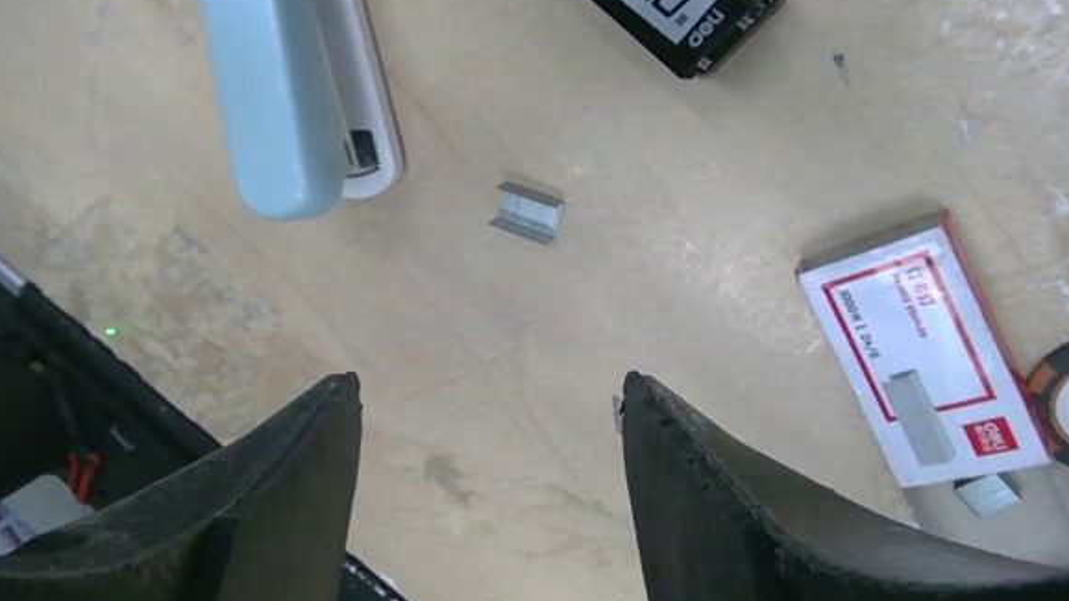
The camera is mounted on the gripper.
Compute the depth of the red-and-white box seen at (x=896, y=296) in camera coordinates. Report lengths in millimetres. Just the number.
200
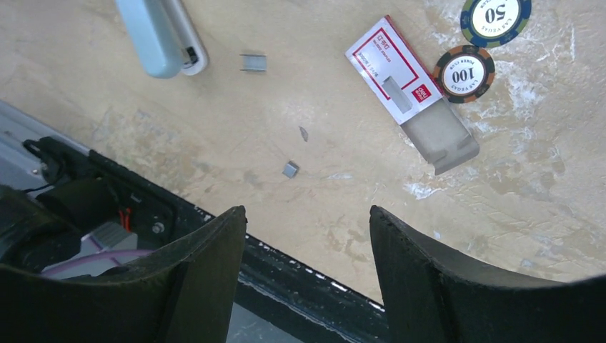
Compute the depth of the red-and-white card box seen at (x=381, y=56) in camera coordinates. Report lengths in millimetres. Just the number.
216
